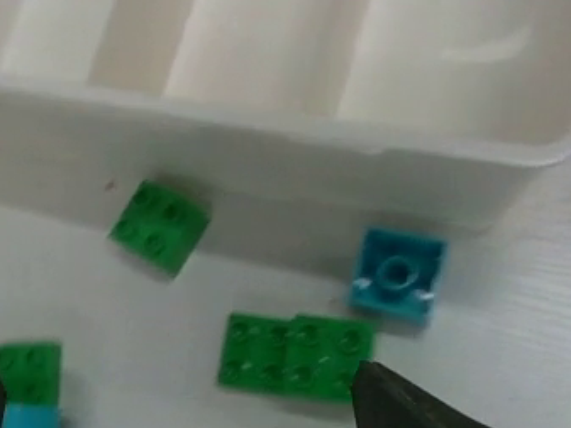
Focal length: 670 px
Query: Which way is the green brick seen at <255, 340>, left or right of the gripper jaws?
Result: Right.
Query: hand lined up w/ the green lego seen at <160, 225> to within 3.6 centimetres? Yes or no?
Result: No.
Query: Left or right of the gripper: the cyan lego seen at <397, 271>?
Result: Right.
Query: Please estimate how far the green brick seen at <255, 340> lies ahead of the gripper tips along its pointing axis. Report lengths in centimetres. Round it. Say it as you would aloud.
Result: Eight centimetres.
